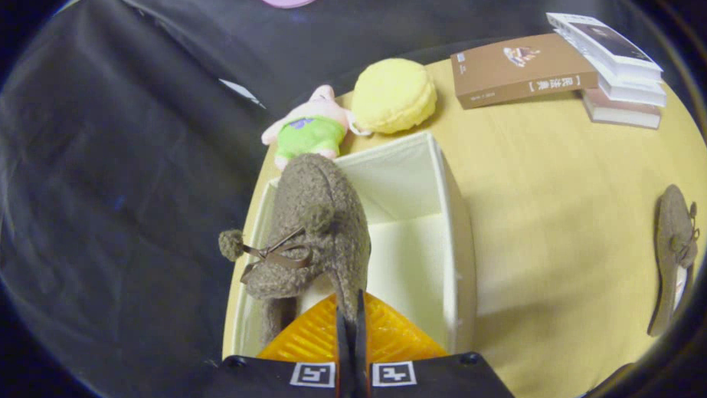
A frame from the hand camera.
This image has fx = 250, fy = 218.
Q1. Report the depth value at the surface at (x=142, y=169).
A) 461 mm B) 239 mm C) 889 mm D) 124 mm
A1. A) 461 mm

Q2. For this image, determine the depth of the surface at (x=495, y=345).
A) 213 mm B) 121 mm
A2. A) 213 mm

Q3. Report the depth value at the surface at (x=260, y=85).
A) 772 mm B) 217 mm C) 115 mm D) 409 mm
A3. A) 772 mm

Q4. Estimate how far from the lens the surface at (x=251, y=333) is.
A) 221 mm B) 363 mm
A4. A) 221 mm

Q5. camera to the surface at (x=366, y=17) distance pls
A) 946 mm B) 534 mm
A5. B) 534 mm

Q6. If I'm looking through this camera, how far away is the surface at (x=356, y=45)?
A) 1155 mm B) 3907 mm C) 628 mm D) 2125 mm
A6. C) 628 mm

